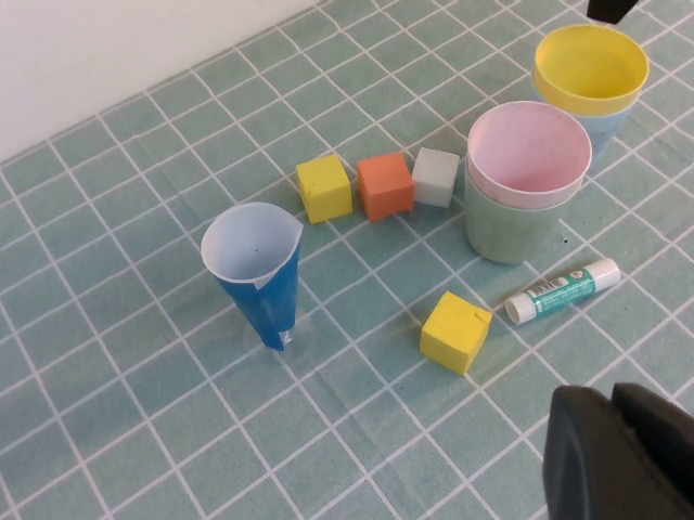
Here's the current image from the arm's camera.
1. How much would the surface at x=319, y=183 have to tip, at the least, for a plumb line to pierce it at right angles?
1 degree
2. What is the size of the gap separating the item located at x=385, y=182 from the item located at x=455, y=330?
9.4 cm
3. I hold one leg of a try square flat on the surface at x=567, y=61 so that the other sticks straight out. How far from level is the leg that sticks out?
33 degrees
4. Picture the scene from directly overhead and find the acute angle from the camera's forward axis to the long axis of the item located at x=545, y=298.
70 degrees
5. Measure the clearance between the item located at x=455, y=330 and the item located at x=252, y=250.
7.8 cm
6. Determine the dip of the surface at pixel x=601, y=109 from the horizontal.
87 degrees
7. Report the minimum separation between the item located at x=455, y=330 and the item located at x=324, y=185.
11.5 cm
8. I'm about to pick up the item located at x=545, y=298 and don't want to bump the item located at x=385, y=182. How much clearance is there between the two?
10.5 cm
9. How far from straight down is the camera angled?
33 degrees
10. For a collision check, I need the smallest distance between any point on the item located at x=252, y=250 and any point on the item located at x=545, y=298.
14.1 cm
